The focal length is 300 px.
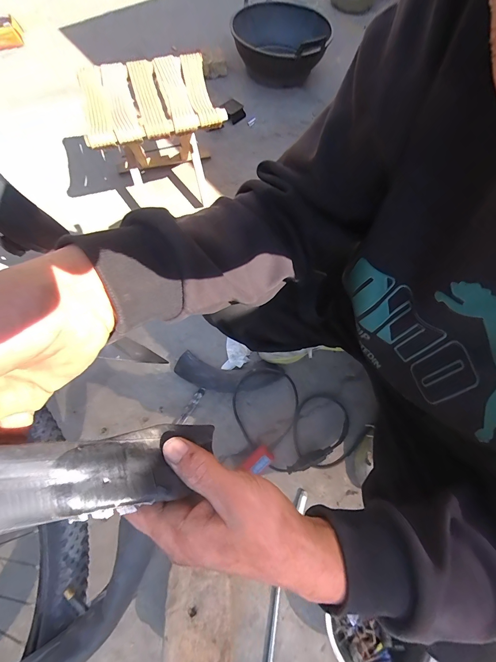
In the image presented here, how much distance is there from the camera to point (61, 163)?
135.3 cm

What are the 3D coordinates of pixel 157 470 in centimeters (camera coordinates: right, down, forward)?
(-6.0, 9.2, 20.0)

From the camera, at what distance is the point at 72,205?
34.62 inches

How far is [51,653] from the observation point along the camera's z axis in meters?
0.322

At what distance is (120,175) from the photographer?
96.4 cm

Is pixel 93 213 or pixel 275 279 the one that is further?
pixel 93 213

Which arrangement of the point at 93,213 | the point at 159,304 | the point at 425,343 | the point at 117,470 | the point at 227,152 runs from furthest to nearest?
the point at 227,152 → the point at 93,213 → the point at 425,343 → the point at 159,304 → the point at 117,470

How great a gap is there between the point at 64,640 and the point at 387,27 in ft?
2.028

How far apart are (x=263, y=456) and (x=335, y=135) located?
0.570 metres

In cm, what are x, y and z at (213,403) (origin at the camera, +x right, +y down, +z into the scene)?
(-7.9, 16.7, 69.8)

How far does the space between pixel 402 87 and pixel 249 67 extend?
1.222 m

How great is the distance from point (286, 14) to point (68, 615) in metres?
1.669

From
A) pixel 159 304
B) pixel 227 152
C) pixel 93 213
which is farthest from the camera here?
pixel 227 152

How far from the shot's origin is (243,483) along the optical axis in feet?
0.617

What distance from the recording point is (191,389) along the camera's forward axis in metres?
0.714

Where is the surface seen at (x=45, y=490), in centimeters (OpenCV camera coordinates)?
(-11.0, 8.7, 16.5)

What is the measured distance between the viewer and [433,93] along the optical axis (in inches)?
7.33

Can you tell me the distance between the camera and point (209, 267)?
0.236 meters

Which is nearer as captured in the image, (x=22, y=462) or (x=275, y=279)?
(x=22, y=462)

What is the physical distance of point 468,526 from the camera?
9.57 inches

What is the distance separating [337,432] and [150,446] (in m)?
0.564

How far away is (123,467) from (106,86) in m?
0.938

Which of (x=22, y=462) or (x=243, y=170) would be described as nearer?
(x=22, y=462)
